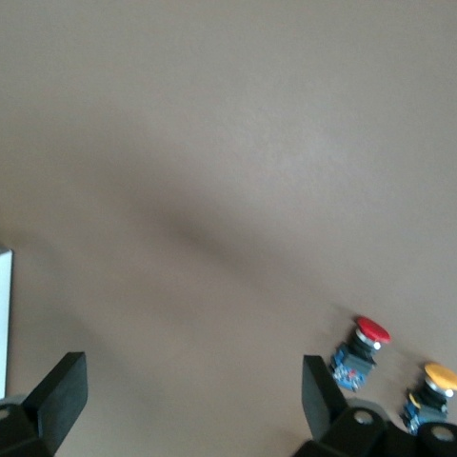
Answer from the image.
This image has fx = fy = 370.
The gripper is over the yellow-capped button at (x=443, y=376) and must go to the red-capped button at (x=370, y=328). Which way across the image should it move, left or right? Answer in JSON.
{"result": "left"}

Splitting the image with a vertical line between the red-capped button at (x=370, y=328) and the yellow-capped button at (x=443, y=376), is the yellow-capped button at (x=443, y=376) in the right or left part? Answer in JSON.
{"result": "right"}

